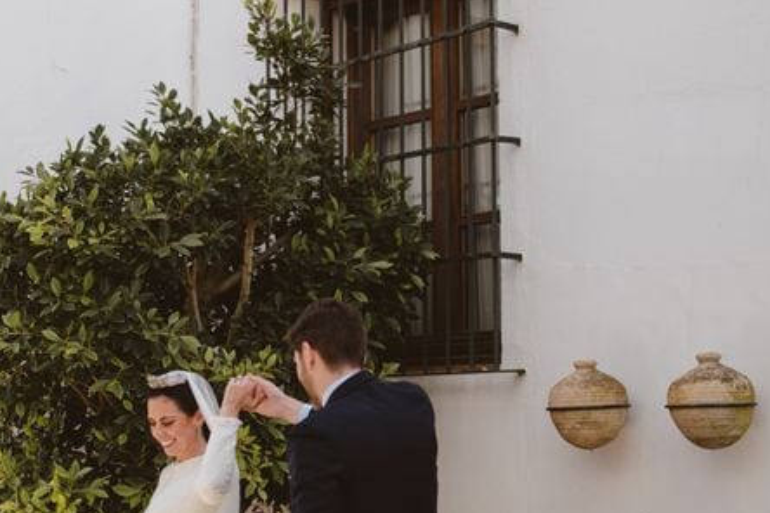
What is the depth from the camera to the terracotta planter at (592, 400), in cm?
528.5
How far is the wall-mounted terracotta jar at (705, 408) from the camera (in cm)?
488.7
